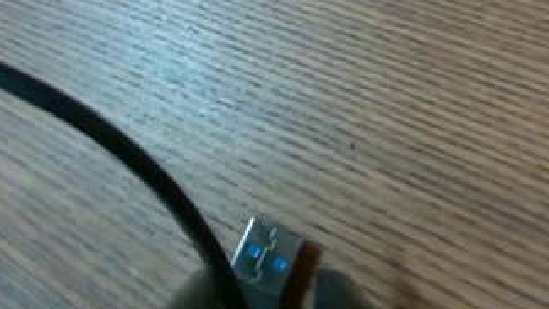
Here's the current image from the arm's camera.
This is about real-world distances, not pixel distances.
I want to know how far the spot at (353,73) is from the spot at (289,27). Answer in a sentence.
The distance of the spot at (353,73) from the spot at (289,27) is about 2 cm.
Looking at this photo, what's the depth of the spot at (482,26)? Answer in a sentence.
The estimated depth of the spot at (482,26) from the camera is 12 cm.
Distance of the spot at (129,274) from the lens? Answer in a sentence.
The camera is separated from the spot at (129,274) by 13 cm.
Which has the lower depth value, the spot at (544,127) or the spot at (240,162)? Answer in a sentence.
Of the spot at (544,127) and the spot at (240,162), the one in front from the camera's view is the spot at (544,127).
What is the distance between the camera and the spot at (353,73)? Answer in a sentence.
From where the picture was taken, the spot at (353,73) is about 12 cm away.
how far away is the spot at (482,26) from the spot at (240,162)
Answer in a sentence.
The distance from the spot at (240,162) to the spot at (482,26) is 6 cm.
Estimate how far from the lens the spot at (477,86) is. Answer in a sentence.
The spot at (477,86) has a depth from the camera of 12 cm.
